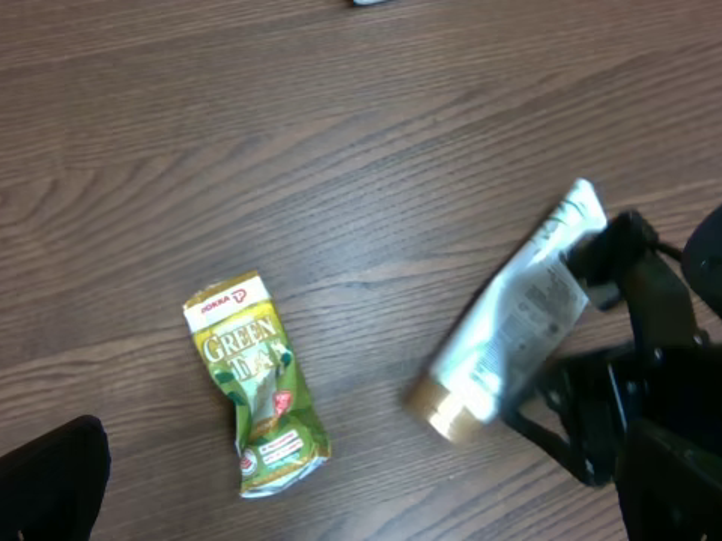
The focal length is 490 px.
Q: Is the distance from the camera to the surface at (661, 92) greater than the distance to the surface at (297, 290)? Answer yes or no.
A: yes
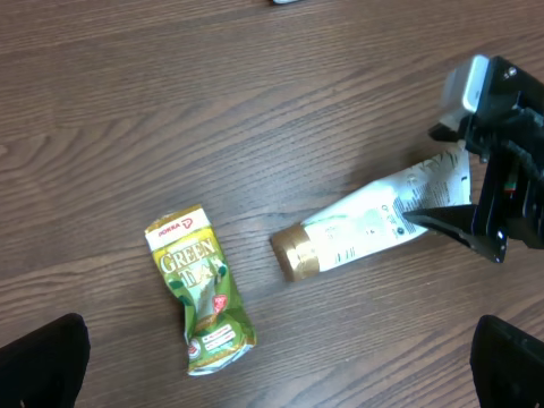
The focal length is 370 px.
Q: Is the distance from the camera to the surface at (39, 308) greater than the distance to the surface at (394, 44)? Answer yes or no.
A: no
